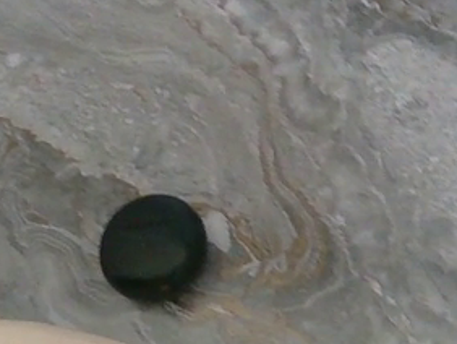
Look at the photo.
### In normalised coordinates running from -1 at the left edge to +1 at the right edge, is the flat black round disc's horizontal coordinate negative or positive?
negative

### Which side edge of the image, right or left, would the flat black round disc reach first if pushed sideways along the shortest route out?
left

